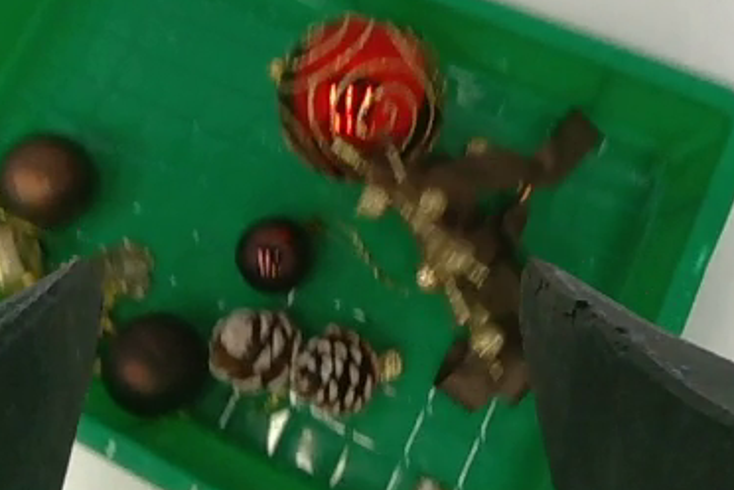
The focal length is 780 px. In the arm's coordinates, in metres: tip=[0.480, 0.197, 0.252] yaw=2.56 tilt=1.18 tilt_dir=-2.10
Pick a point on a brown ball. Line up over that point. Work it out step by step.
Brown ball: at (46, 182)
Spot straight below the gripper: (374, 355)
Gap right in the picture ≈ -0.152 m
Gap up in the picture ≈ 0.078 m
Picture right, in the arm's axes = (cos(yaw), sin(yaw)) = (cos(2.56), sin(2.56)) = (-0.836, 0.549)
Picture up, in the arm's axes = (-sin(yaw), cos(yaw)) = (-0.549, -0.836)
Move = gap right · picture right + gap up · picture up = -0.152 · (-0.836, 0.549) + 0.078 · (-0.549, -0.836) = (0.084, -0.149) m
Goal = tip + move = (0.480, 0.197) + (0.084, -0.149) = (0.564, 0.048) m
Length of the move = √(0.084² + (-0.149)²) = 0.171 m
Lined up before the move (within 0.02 m)? 0.171 ≥ 0.02, so no
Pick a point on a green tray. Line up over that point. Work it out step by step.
Green tray: at (117, 8)
Spot straight below the gripper: (374, 355)
Gap right in the picture ≈ -0.140 m
Gap up in the picture ≈ 0.188 m
Picture right, in the arm's axes = (cos(yaw), sin(yaw)) = (cos(2.56), sin(2.56)) = (-0.836, 0.549)
Picture up, in the arm's axes = (-sin(yaw), cos(yaw)) = (-0.549, -0.836)
Move = gap right · picture right + gap up · picture up = -0.140 · (-0.836, 0.549) + 0.188 · (-0.549, -0.836) = (0.014, -0.234) m
Goal = tip + move = (0.480, 0.197) + (0.014, -0.234) = (0.494, -0.037) m
Length of the move = √(0.014² + (-0.234)²) = 0.234 m
Lined up before the move (within 0.02 m)? 0.234 ≥ 0.02, so no
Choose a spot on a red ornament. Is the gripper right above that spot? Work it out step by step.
Red ornament: at (358, 83)
Spot straight below the gripper: (374, 355)
Gap right in the picture ≈ -0.002 m
Gap up in the picture ≈ 0.107 m
Picture right, in the arm's axes = (cos(yaw), sin(yaw)) = (cos(2.56), sin(2.56)) = (-0.836, 0.549)
Picture up, in the arm's axes = (-sin(yaw), cos(yaw)) = (-0.549, -0.836)
Move = gap right · picture right + gap up · picture up = -0.002 · (-0.836, 0.549) + 0.107 · (-0.549, -0.836) = (-0.057, -0.091) m
Goal = tip + move = (0.480, 0.197) + (-0.057, -0.091) = (0.423, 0.106) m
Length of the move = √((-0.057)² + (-0.091)²) = 0.107 m
Lined up (within 0.02 m)? 0.107 ≥ 0.02, so no
